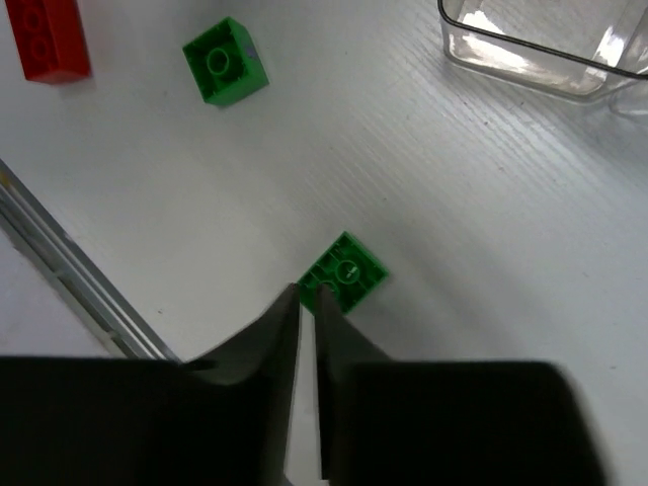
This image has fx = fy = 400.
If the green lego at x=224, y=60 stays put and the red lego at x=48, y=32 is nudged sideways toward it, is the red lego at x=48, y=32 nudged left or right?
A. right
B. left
A.
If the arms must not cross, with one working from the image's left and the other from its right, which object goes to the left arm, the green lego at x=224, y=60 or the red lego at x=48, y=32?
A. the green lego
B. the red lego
B.
